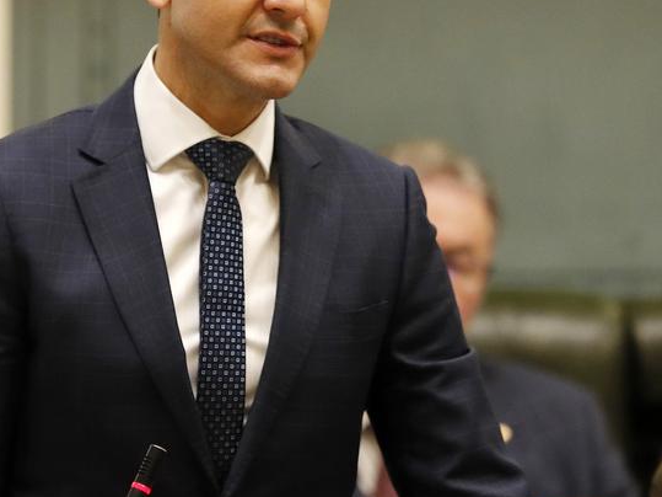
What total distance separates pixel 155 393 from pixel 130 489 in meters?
0.20

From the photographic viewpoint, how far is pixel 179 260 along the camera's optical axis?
365 cm

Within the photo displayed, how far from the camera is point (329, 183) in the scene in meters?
3.82

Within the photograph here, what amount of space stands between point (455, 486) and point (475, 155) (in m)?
5.72

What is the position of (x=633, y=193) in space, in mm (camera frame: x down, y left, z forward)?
(-143, -790, 9480)

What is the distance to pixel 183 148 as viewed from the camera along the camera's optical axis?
3.71 m

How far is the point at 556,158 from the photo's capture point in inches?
372

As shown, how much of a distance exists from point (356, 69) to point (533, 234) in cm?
67

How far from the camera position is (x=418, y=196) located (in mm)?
3911

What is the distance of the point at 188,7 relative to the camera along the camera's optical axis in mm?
3608

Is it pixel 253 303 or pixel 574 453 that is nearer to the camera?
pixel 253 303

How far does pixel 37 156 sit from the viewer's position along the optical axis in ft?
12.0

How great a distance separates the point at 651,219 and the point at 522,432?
11.0 ft

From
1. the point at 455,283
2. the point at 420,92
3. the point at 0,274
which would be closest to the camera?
the point at 0,274

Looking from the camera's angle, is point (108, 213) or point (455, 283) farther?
point (455, 283)

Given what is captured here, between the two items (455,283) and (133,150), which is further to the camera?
(455,283)

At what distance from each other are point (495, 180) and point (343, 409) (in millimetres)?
5749

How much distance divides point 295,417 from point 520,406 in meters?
2.71

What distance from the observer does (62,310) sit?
3.50 meters

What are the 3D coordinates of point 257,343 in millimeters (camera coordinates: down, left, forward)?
(95, 74, 3613)

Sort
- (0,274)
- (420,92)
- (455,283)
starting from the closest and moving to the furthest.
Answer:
(0,274) → (455,283) → (420,92)

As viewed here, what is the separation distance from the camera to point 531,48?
9.35m

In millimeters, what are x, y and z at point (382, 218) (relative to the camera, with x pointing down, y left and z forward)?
(-32, -54, 3822)
